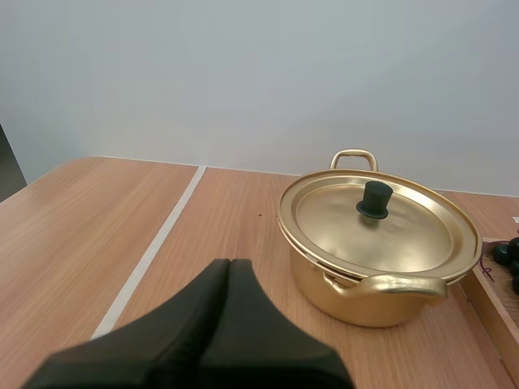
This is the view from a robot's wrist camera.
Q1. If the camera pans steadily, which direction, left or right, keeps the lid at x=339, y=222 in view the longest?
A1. right

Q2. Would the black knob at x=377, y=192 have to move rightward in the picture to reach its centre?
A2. no

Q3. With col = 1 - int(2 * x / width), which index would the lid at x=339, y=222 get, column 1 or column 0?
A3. column 0

